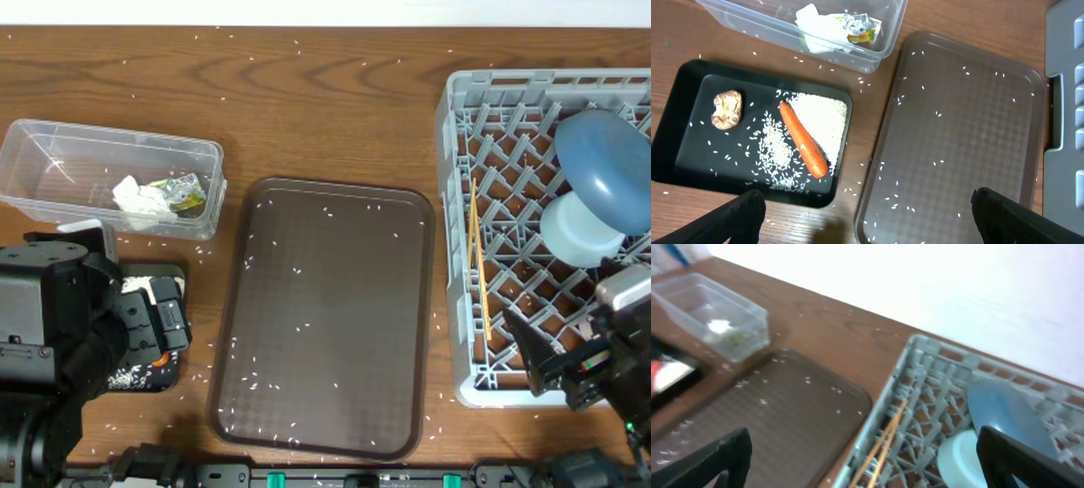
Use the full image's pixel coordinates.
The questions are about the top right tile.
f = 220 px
Give me the fingertip distance to the black bin at [679, 122].

38.6 centimeters

